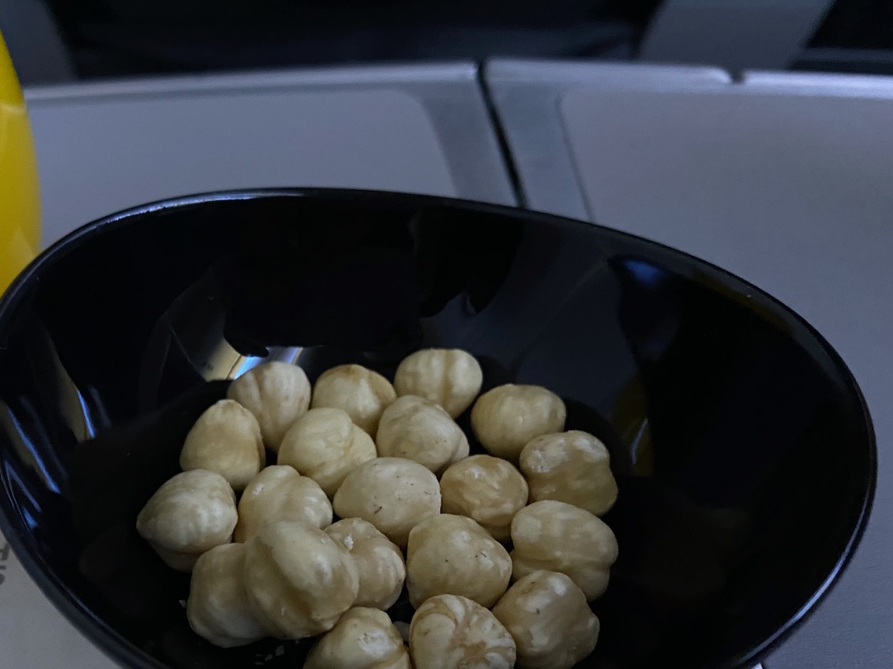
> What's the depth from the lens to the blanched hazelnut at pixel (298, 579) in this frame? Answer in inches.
5 inches
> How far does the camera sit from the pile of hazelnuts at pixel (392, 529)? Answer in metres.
0.15 metres
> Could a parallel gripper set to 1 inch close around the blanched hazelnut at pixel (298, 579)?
yes
